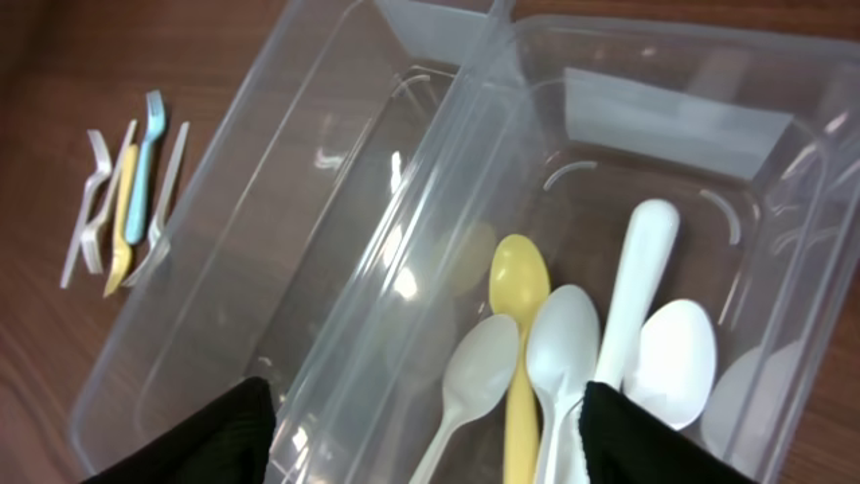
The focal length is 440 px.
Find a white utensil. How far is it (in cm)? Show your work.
Location: (481, 363)
Edge pixels: (442, 391), (486, 413)
Apparent span = √((486 - 442)² + (413 - 391)²) = 49 px
Real span ≈ 2.8 cm
Depth = focal length · real span / apparent span = 440 · 2.8 / 49 = 25.1 cm
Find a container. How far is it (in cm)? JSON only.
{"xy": [378, 81], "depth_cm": 30.9}
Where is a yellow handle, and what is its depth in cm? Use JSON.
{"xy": [520, 417], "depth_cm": 22.3}
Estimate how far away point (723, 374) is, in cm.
20.1
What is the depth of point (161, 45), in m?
0.479
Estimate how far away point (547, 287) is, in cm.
23.3
